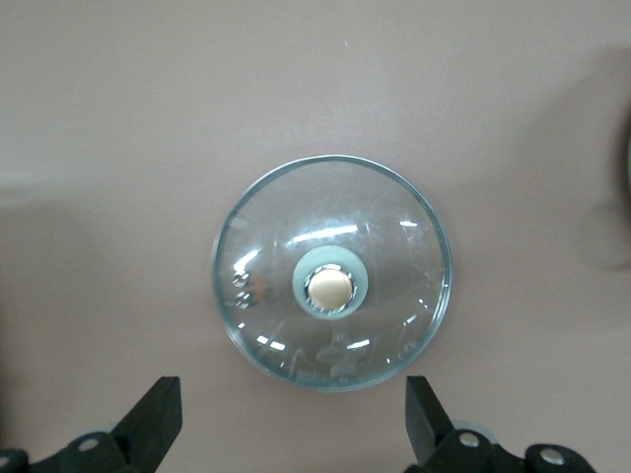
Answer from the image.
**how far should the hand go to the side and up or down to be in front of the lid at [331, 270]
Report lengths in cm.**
2.2cm to the right, 1.7cm up

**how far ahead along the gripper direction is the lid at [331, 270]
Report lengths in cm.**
19.9cm

